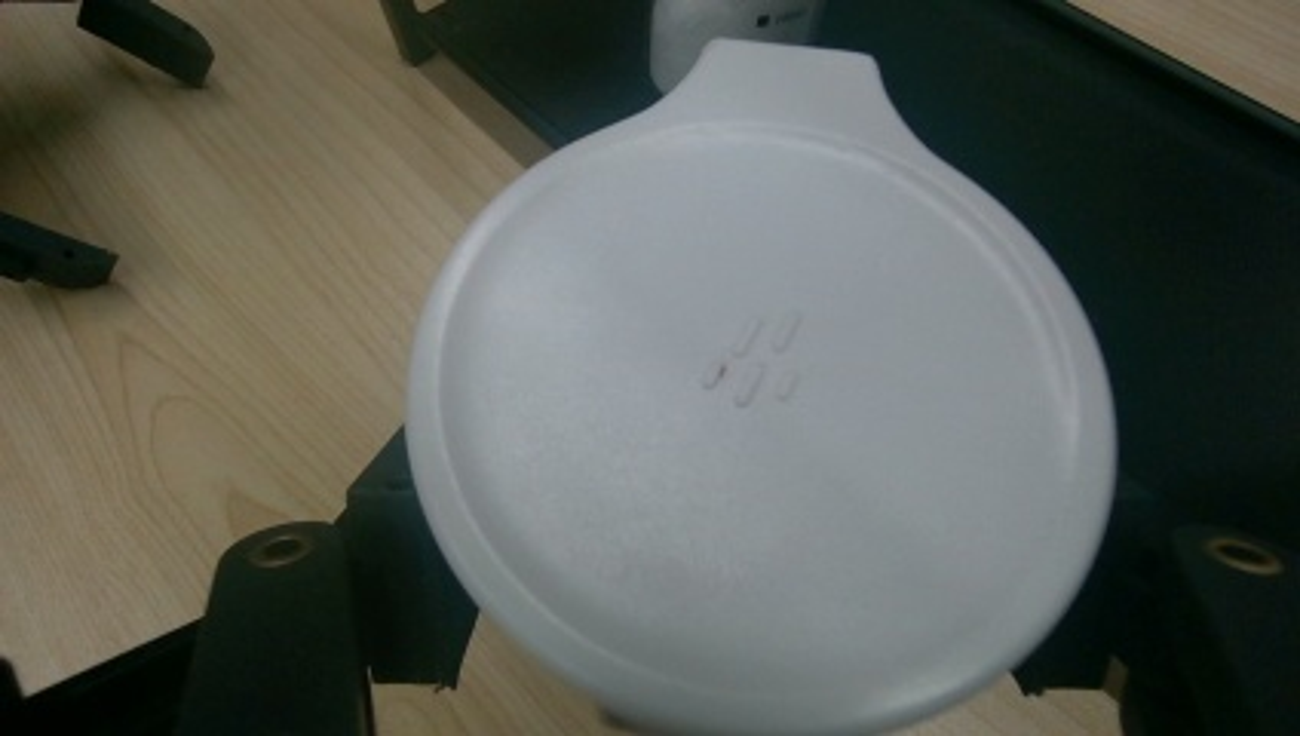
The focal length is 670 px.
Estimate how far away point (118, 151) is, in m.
0.272
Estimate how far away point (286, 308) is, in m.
0.237
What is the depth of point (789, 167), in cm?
8.1
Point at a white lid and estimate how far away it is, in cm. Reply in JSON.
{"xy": [761, 430], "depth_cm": 6.8}
